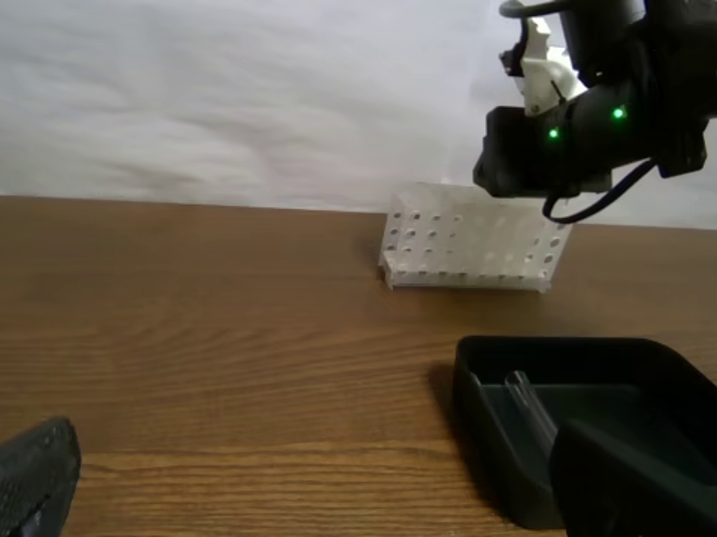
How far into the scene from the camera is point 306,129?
0.592 metres

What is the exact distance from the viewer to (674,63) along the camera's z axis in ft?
0.914

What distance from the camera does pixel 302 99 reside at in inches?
22.57

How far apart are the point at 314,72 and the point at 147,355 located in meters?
0.376

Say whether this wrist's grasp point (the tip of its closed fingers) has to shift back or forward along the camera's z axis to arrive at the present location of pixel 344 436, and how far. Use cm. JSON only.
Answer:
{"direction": "forward", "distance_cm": 22.9}

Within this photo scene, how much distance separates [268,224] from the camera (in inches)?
23.20

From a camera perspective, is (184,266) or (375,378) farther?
(184,266)

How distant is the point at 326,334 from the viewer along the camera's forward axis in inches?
16.51

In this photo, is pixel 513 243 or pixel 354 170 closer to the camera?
pixel 513 243

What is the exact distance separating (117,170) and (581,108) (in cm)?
50.3

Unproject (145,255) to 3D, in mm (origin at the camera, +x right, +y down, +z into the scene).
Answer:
(-221, -13, 483)

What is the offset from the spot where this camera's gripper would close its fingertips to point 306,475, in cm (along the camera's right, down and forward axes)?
(-2.3, 9.1, 19.8)

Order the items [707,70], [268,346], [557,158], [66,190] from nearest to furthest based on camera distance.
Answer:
[707,70], [557,158], [268,346], [66,190]

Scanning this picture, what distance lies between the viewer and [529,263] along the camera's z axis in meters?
0.522

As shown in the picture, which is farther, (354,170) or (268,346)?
(354,170)

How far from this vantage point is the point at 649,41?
28.9cm

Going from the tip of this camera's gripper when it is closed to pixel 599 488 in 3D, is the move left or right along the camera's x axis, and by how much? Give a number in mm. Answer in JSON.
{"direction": "right", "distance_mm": 49}

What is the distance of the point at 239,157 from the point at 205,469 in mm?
409

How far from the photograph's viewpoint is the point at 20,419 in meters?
0.289

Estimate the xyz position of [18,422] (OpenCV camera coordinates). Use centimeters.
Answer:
(-21.6, 9.9, 28.6)

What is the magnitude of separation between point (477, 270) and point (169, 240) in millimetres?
332

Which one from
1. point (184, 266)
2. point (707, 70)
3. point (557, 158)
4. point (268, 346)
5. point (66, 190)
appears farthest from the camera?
point (66, 190)

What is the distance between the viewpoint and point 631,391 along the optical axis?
0.409 meters

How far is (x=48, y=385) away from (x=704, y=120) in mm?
440

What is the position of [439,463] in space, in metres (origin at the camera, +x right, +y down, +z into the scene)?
(0.052, 0.128, 0.321)

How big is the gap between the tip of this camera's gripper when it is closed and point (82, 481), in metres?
0.240

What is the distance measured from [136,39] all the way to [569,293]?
21.59 inches
